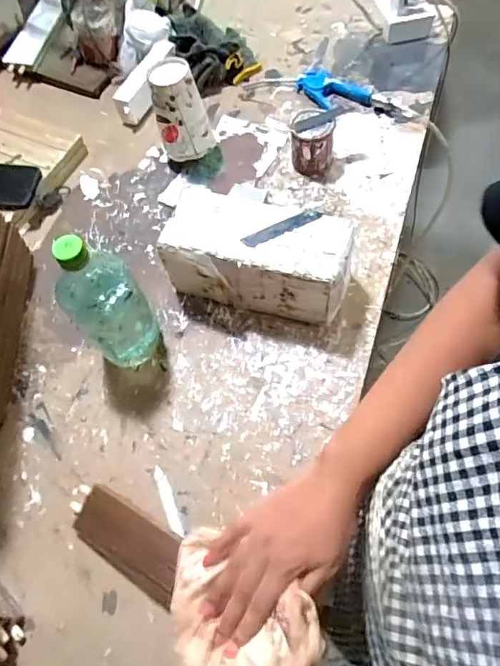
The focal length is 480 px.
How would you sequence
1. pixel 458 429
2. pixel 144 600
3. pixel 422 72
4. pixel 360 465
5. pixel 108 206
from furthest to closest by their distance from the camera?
pixel 422 72 > pixel 108 206 > pixel 144 600 > pixel 360 465 > pixel 458 429

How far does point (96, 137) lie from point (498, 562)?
0.863 m

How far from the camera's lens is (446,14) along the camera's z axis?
0.918 metres

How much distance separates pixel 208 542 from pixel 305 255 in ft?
1.045

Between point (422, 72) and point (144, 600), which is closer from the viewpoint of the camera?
point (144, 600)

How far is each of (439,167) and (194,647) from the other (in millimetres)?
1591

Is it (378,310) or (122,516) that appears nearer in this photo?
(122,516)

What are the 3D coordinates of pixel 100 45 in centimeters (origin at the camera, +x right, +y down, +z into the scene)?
(-28.6, -55.2, 91.0)

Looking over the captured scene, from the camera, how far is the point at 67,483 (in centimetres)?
55.3

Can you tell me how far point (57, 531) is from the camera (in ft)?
1.738

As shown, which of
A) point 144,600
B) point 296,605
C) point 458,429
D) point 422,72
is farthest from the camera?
point 422,72

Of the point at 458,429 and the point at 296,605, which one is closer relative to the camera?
the point at 458,429

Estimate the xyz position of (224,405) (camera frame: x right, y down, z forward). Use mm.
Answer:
(-31, 88, 585)

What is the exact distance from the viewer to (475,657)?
0.230 m

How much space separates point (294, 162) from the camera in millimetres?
760

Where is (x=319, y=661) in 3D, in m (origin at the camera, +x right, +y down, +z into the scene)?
(0.051, 0.242, 0.360)

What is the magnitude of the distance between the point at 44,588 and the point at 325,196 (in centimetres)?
61.8

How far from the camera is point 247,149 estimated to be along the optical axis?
0.807 meters

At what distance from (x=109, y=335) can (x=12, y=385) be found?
0.175 m

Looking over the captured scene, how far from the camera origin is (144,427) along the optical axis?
58.1cm

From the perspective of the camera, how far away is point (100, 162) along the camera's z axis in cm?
82.5

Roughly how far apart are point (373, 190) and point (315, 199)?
0.090 meters

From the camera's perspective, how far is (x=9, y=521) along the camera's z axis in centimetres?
53.7
